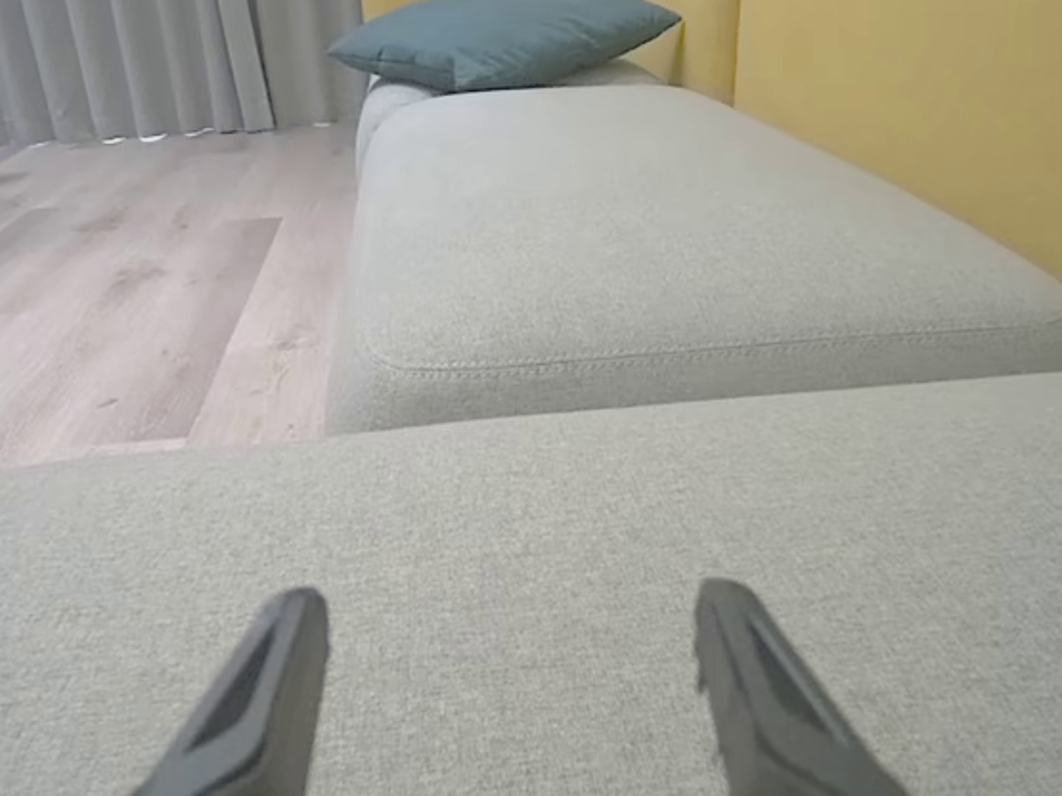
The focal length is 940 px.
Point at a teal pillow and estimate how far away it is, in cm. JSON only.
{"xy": [511, 35], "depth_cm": 156.5}
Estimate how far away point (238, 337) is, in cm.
162.8
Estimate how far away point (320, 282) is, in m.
1.878
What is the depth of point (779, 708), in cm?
8.6
